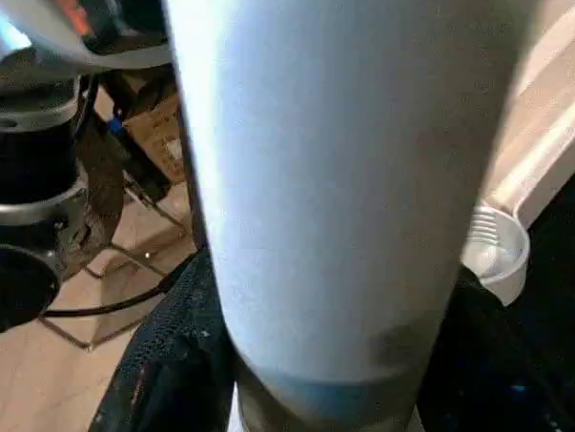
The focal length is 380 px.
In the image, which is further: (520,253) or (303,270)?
(520,253)

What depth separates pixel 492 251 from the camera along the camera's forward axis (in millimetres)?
200

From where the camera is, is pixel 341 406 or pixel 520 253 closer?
pixel 341 406

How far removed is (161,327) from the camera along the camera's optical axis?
0.228ft

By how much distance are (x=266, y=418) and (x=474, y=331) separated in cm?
4.4

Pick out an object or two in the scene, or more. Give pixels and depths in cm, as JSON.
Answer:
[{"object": "leg", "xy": [338, 180], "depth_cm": 5.1}]

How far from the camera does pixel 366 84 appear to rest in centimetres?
4.5

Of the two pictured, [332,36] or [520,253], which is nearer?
[332,36]

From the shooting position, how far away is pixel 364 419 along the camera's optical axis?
73 mm

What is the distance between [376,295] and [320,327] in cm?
1.1

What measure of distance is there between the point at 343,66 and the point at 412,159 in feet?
0.050

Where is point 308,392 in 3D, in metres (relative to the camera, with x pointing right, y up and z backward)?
(0.004, -0.033, -0.070)

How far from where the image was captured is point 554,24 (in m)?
0.328

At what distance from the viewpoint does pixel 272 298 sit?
0.062 m

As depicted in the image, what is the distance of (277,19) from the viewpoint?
0.042m

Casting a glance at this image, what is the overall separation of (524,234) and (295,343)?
17.6 cm

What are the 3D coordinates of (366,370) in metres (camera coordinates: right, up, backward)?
(0.014, -0.028, -0.067)

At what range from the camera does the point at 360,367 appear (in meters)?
0.066
